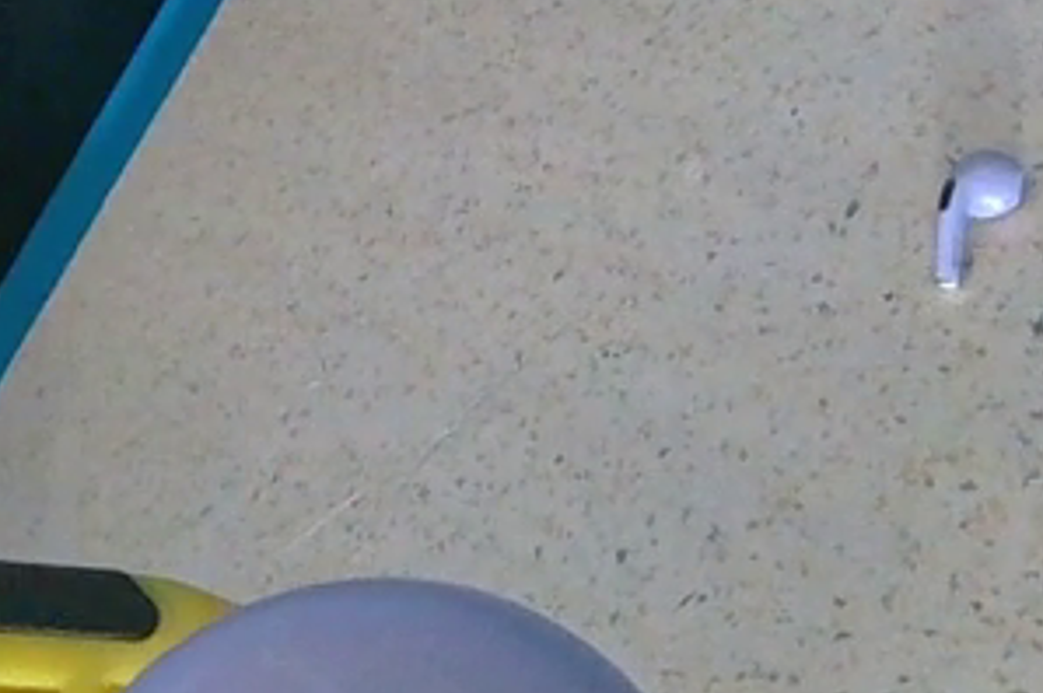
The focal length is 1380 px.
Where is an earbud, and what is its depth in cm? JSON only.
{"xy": [985, 187], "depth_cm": 31.1}
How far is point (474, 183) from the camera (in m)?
0.459
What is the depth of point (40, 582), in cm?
11.7
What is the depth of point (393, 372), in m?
0.444
